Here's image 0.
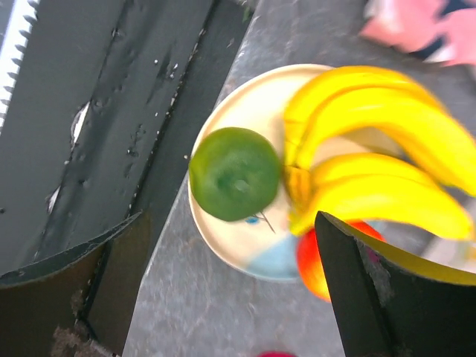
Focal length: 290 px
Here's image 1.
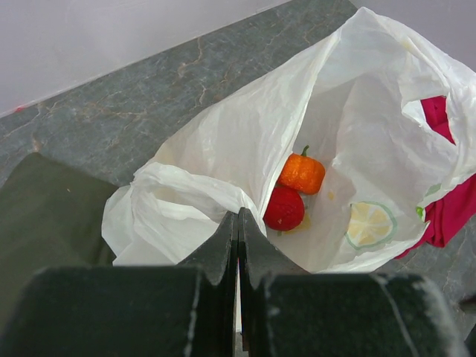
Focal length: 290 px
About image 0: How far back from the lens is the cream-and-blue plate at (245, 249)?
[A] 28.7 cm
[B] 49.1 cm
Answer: [A] 28.7 cm
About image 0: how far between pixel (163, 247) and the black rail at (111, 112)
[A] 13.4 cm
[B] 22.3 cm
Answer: [A] 13.4 cm
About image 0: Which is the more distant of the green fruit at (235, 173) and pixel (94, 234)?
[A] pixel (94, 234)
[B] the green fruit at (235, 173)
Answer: [A] pixel (94, 234)
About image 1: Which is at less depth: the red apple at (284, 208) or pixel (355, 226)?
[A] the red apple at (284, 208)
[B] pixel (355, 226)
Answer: [B] pixel (355, 226)
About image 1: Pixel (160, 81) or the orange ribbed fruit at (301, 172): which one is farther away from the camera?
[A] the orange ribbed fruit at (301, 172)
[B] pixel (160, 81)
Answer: [B] pixel (160, 81)
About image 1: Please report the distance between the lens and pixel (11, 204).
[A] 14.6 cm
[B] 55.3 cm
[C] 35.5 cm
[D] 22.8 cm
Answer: [C] 35.5 cm
